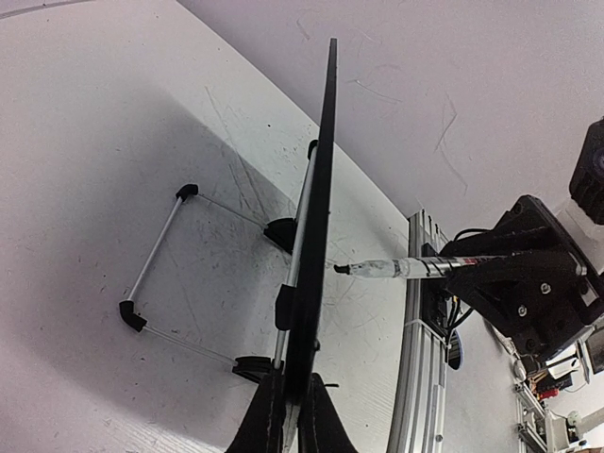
- Do you know how far the fingertips are from the board near [316, 236]? I need it in cm. Number only.
= 4.8
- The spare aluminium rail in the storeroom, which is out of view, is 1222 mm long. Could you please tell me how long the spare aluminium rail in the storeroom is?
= The spare aluminium rail in the storeroom is 1222 mm long.
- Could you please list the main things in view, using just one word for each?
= Board, frame, marker, gripper, table, rail, cables
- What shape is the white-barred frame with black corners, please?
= Roughly rectangular
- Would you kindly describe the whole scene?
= A thin dark panel stands nearly edge-on to the camera above a pale, scratched surface, with a white-barred frame with black corners beside it. On the right, a black robotic gripper holds a marker-like object with a dark tip pointing toward the panel. Metal rails and some cables can be seen behind the gripper.
